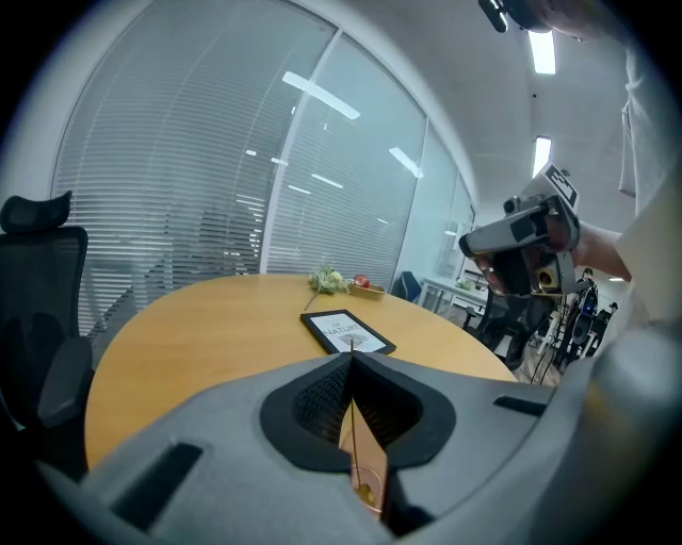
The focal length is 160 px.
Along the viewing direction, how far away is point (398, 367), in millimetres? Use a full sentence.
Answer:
Point (398, 367) sits 85 millimetres from the camera.
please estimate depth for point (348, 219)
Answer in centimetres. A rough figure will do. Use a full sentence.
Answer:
From the viewpoint of this photo, point (348, 219) is 92 centimetres away.
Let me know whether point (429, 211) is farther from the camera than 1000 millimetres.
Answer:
yep
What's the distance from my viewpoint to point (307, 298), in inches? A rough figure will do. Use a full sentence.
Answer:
Measured from the camera, point (307, 298) is 21 inches away.
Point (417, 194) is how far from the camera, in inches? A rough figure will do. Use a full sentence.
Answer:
The camera is separated from point (417, 194) by 50 inches.
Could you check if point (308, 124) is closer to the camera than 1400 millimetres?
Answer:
yep
